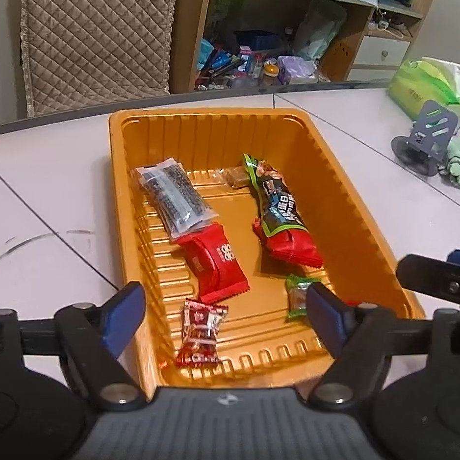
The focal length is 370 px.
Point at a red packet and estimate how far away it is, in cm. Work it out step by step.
Pixel: (217, 262)
Edges: (196, 230), (226, 299)
Size in pixels = √((226 − 196)² + (299 − 230)²) = 75 px
Real size ≈ 6.4 cm
Distance = focal length × real size ÷ size in pixels = 370 × 6.4 ÷ 75 = 31.6 cm
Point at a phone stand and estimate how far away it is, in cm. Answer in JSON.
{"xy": [425, 136], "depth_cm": 46.2}
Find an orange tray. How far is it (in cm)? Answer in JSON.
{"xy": [354, 203], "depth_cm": 31.9}
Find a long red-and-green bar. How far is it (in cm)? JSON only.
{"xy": [281, 213], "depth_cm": 34.4}
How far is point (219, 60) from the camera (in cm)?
101.0
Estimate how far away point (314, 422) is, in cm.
5.2
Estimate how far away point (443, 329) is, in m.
0.077
